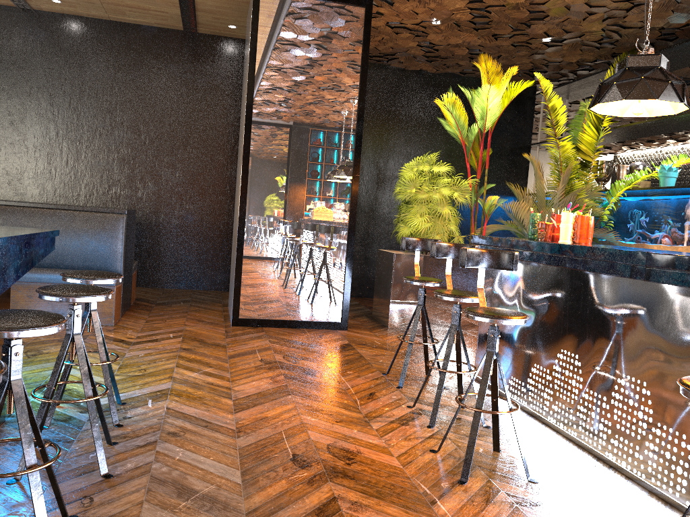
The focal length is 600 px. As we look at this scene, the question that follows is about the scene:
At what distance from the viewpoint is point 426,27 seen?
734cm

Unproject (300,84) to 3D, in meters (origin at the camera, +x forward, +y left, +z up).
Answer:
(6.26, 0.47, 1.83)

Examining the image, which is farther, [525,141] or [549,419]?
[525,141]

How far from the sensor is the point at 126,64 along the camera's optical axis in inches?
331

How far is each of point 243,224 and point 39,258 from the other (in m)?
2.85

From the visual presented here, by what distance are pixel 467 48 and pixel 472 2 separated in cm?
172

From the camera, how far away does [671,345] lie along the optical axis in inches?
112

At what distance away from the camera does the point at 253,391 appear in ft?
13.3

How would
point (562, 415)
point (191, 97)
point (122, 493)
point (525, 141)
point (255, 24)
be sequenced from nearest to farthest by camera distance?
point (122, 493), point (562, 415), point (255, 24), point (191, 97), point (525, 141)

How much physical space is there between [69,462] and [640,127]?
23.9ft

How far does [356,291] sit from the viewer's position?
30.9ft

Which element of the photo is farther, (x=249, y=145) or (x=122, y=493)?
(x=249, y=145)

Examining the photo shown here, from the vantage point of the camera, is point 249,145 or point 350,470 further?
point 249,145

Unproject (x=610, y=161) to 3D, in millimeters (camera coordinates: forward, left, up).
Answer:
(8357, -3708, 1352)

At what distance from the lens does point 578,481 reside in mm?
2969

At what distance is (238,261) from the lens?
246 inches

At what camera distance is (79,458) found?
2.80 metres

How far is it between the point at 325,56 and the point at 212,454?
15.0 feet

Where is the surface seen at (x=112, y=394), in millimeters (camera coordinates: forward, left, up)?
(3266, 1273, -746)

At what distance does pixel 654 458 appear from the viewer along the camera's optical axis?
2.90 metres

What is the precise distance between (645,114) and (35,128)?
760 centimetres

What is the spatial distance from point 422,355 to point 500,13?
3960mm

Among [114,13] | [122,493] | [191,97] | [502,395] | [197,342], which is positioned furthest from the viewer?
[191,97]
